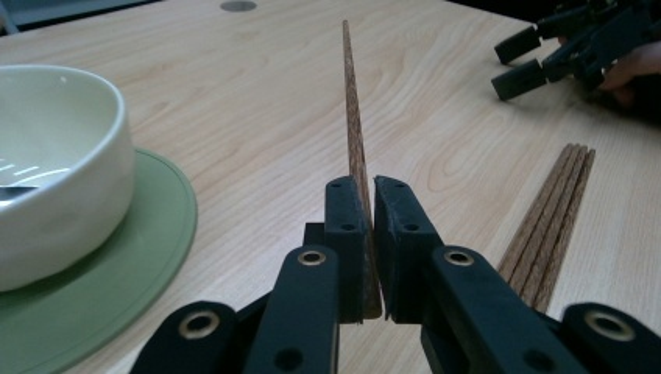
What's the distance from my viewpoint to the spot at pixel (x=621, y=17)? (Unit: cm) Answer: Maybe 25.3 centimetres.
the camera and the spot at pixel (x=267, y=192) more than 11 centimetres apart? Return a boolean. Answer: true
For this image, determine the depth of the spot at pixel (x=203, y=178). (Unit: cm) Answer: 22.5 centimetres.
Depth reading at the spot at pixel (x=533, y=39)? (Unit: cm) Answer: I'd say 35.3 centimetres.
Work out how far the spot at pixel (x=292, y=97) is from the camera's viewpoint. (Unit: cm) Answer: About 30.3 centimetres.
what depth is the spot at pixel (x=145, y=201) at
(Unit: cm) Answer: 20.2 centimetres from the camera.
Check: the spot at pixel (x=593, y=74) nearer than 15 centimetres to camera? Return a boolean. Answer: false
